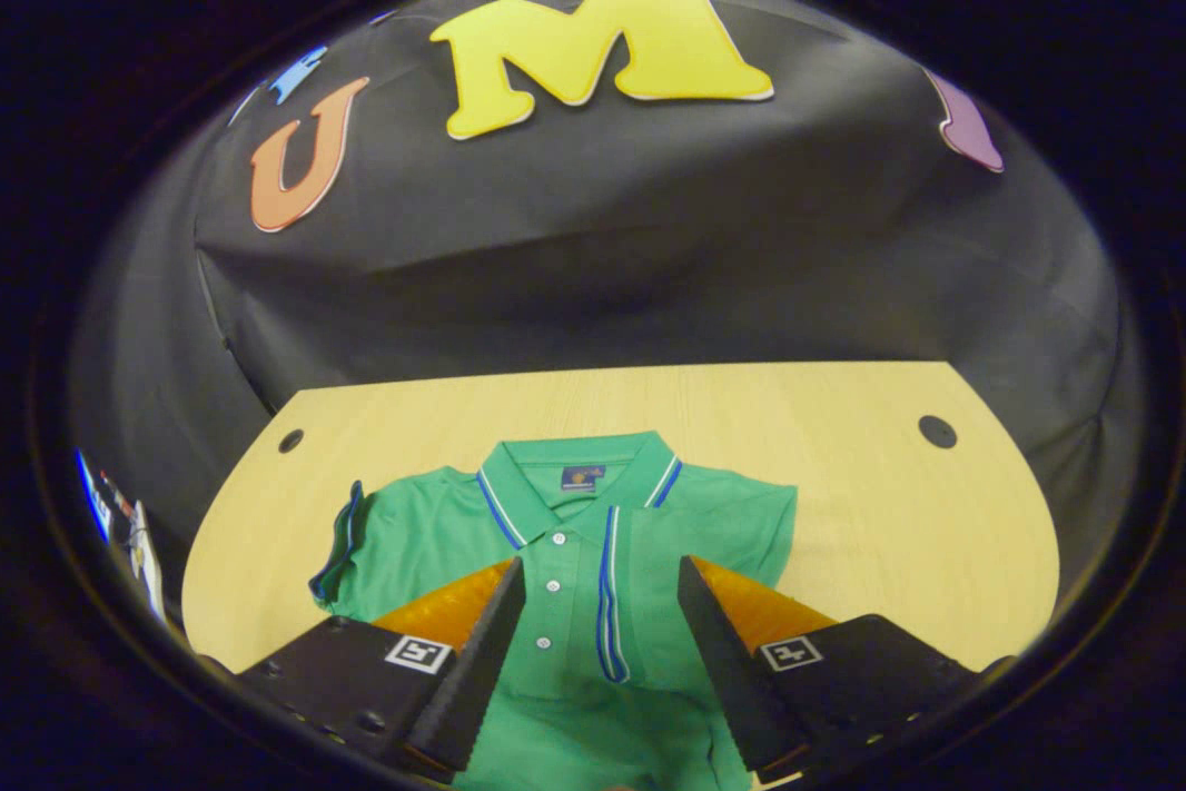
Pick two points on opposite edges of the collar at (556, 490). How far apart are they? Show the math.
Real size ≈ 15.6 cm
Edges: (485, 497), (674, 481)
Size in pixels = sqrt((674 - 485)^2 + (497 - 481)^2) = 190 px
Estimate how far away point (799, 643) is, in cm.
6.1
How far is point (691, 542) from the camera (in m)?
0.23
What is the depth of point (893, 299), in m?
0.31
